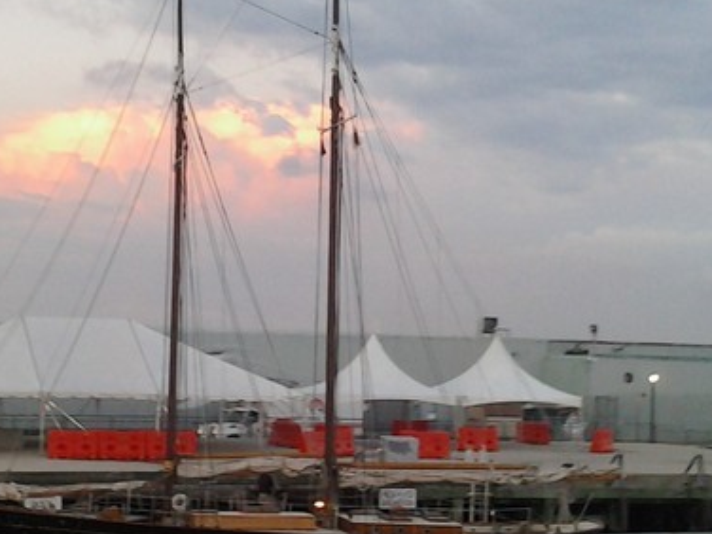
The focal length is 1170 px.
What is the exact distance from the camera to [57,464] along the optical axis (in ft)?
103

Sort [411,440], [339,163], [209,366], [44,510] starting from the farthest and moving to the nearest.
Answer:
[209,366] → [411,440] → [339,163] → [44,510]

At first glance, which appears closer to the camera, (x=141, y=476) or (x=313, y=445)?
(x=141, y=476)

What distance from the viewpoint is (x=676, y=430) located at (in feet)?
182

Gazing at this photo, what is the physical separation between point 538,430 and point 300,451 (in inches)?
611

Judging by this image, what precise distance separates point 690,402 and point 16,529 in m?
44.3

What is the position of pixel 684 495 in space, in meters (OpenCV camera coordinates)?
(9.26, 6.49, 33.67)

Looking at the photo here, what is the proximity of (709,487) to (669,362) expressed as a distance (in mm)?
26743

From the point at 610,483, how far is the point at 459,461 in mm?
4129

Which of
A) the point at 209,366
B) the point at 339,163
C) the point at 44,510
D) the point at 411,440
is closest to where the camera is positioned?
the point at 44,510

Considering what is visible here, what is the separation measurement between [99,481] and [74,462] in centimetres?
311

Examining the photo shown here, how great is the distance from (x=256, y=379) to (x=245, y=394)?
1.78m

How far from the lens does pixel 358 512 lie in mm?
27154

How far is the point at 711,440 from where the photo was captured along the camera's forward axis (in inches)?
2115

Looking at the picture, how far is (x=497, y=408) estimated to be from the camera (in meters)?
51.4

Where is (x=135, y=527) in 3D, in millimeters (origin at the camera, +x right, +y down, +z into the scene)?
(-4441, 5252, 23086)

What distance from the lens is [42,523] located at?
22.8m

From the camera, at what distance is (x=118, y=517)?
23513mm

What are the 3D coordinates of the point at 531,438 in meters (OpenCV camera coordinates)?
(6.99, 6.92, 47.38)

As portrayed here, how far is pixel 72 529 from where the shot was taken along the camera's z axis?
74.9ft

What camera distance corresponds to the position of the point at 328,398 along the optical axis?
27.0m

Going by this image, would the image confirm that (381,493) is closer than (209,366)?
Yes
